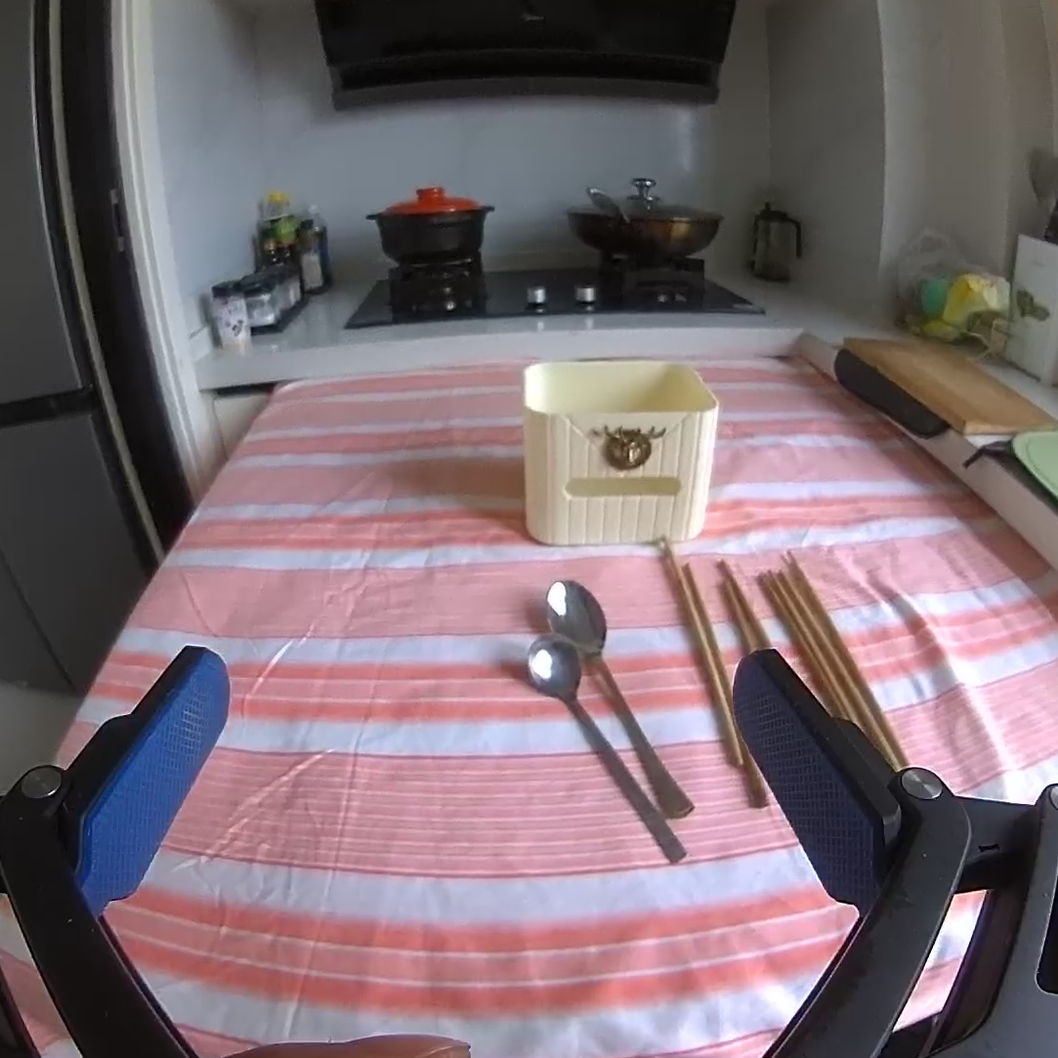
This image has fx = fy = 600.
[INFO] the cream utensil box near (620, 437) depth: 46.1 cm
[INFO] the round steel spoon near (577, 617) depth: 41.7 cm
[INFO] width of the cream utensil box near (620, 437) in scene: 15.6 cm
